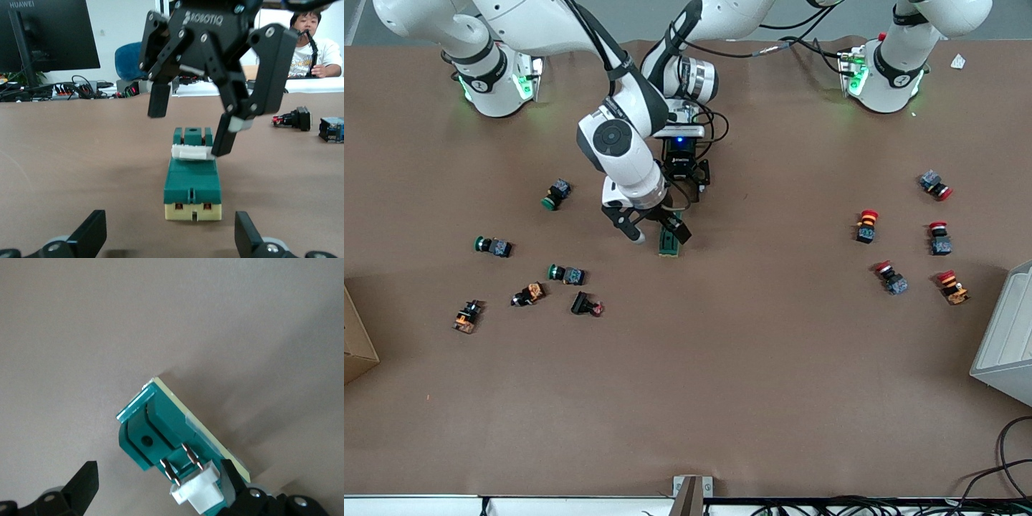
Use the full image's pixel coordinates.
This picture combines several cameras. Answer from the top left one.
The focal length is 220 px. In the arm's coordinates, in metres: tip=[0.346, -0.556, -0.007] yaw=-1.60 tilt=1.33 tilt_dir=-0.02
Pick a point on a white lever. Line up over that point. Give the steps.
White lever: at (192, 151)
Where the gripper would land: (170, 228)
Offset right in the picture ≈ 0.019 m
Offset up in the picture ≈ 0.041 m
Picture right, in the arm's axes = (cos(yaw), sin(yaw)) = (cos(-1.60), sin(-1.60)) = (-0.029, -1.000)
Picture up, in the arm's axes = (-sin(yaw), cos(yaw)) = (1.000, -0.029)
Move = offset right × picture right + offset up × picture up = 0.019 × (-0.029, -1.000) + 0.041 × (1.000, -0.029) = (0.040, -0.020) m
Goal = tip + move = (0.346, -0.556) + (0.040, -0.020) = (0.386, -0.576) m
Distance to move = √(0.040² + (-0.020)²) = 0.045 m
Lined up to begin with (within 0.02 m)? 0.045 ≥ 0.02, so no
